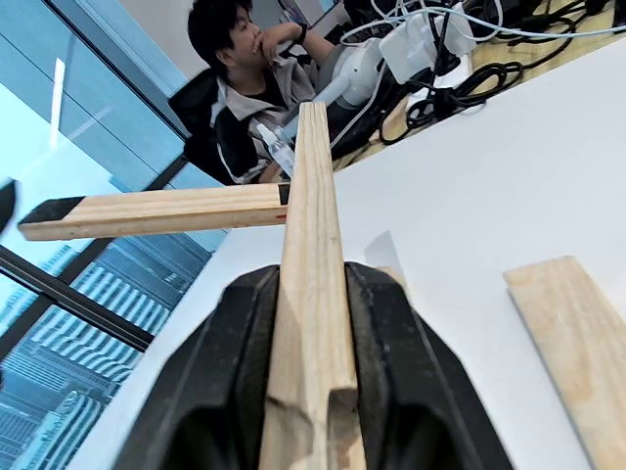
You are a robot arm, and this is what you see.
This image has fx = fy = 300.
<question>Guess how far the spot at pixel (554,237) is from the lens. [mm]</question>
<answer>195 mm.</answer>
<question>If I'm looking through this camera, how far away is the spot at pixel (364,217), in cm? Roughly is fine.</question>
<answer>37 cm.</answer>
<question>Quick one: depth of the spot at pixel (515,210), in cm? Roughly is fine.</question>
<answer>23 cm.</answer>
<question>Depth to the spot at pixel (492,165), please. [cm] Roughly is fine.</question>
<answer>28 cm.</answer>
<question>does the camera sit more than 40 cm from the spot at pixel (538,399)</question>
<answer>Nope.</answer>
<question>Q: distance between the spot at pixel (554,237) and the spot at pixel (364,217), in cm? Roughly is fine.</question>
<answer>20 cm.</answer>
